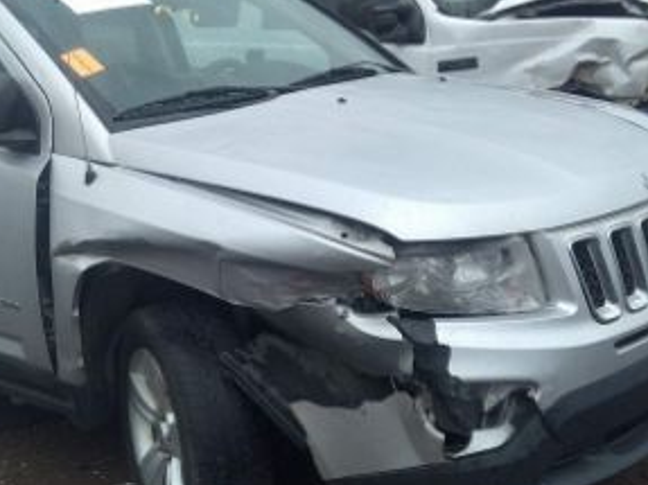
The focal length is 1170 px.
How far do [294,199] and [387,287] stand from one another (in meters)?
0.35

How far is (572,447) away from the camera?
2.98 m

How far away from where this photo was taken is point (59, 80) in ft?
11.9

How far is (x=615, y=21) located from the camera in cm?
581

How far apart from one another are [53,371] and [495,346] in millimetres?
1567

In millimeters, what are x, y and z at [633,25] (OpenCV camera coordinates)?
(1453, -1021, 5774)

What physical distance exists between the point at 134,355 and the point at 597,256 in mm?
1359

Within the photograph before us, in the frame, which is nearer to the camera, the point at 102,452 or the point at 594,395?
the point at 594,395

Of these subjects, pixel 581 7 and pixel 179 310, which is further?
pixel 581 7

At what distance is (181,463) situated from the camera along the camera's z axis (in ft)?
10.8

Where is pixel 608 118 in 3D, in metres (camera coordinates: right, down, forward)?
(0.90, -0.39, 3.85)

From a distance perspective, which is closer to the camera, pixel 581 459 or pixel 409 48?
pixel 581 459

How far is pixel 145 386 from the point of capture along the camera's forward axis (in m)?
3.49

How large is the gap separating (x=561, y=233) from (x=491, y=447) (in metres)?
0.57

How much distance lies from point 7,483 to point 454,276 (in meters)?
2.09

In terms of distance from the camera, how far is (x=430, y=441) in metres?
2.87

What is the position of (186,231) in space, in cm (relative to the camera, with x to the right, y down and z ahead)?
(-37, -3, 316)

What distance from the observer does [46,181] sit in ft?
11.7

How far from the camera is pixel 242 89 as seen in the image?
12.9 ft

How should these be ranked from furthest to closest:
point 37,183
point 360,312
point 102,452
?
point 102,452
point 37,183
point 360,312

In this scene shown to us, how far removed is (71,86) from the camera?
3.61 metres

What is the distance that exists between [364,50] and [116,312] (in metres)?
1.69

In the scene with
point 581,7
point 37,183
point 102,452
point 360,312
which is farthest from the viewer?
point 581,7
